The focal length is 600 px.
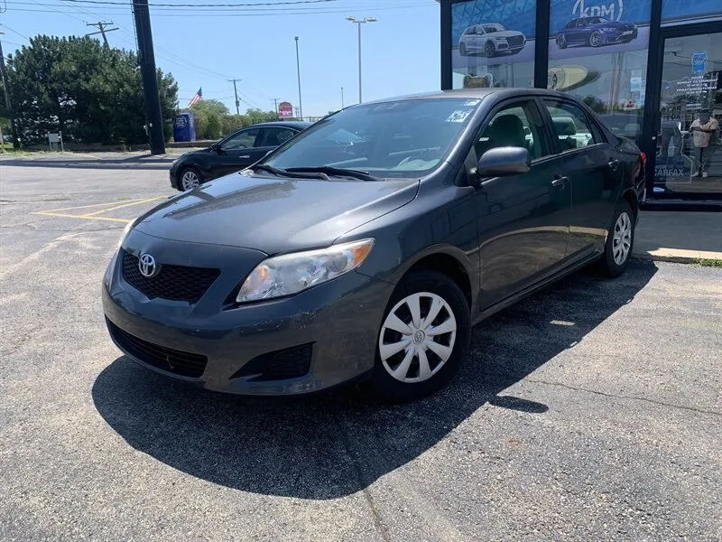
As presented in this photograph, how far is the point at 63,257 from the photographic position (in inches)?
255

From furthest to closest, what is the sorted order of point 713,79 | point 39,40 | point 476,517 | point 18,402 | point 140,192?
point 39,40
point 140,192
point 713,79
point 18,402
point 476,517

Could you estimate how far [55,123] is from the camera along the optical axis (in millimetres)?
42000

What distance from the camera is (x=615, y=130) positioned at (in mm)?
8891

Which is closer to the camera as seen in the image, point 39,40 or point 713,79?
point 713,79

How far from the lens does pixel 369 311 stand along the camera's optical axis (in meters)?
2.78

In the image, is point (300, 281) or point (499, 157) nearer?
point (300, 281)

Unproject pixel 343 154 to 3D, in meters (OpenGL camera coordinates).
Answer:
(-0.12, 0.78, -3.98)

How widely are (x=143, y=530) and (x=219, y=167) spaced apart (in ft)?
32.4

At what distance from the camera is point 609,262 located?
17.2ft

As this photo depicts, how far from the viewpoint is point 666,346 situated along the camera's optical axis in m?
3.86

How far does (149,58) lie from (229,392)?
26.6 m

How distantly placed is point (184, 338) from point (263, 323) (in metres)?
0.40

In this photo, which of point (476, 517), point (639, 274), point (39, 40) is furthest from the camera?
point (39, 40)

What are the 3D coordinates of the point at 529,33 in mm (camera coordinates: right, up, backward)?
(2641, 3718, -9352)

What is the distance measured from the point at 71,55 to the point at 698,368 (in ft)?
152

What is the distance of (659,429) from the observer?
2869 millimetres

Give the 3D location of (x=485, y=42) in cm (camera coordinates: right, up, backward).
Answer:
(203, 374, -974)

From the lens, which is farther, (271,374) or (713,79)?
(713,79)

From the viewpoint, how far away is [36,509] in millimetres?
2375

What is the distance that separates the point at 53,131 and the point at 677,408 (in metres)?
46.8

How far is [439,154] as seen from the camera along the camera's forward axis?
3.50m

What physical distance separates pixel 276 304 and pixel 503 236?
163cm
